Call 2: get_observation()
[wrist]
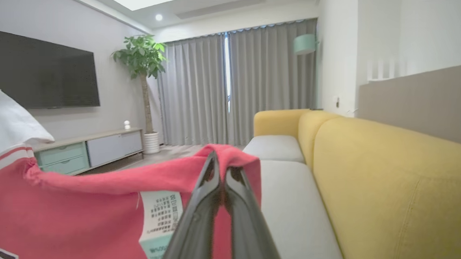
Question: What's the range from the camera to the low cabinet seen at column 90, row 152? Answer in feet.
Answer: 7.2 feet

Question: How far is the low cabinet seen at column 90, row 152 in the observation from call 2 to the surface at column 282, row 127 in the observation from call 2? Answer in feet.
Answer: 7.6 feet

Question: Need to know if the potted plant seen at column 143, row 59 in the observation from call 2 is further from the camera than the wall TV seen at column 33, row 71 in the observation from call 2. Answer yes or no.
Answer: Yes

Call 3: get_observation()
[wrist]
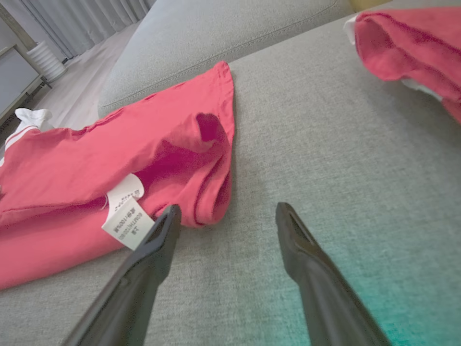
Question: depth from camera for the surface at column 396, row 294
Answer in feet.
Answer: 0.3 feet

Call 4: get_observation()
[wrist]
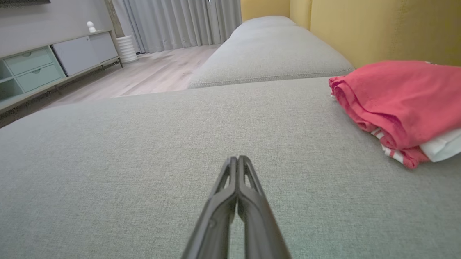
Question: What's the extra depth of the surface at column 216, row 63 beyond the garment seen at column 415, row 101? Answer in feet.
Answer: 1.8 feet

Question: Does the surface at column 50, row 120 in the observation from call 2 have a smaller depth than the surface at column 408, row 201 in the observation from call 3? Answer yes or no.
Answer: No

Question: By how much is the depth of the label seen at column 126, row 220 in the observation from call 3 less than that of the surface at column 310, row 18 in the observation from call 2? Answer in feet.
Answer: 10.0 feet

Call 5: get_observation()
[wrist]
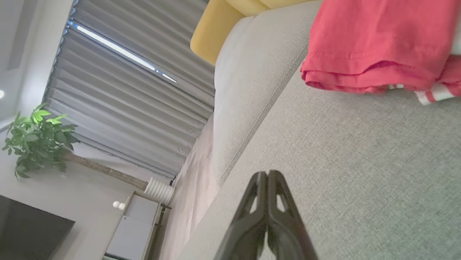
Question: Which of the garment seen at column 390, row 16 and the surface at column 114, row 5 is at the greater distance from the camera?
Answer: The surface at column 114, row 5

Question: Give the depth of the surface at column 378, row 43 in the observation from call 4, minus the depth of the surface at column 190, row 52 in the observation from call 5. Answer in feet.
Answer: -10.1 feet

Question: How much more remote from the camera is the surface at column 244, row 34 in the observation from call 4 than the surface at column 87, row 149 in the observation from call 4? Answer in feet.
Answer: 3.2 feet

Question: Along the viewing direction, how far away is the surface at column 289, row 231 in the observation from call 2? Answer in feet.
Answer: 2.2 feet

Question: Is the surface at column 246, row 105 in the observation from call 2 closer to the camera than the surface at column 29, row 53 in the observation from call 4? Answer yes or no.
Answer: No

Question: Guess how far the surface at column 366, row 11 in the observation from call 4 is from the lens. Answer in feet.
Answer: 2.0 feet

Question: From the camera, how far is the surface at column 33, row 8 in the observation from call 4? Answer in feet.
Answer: 6.9 feet

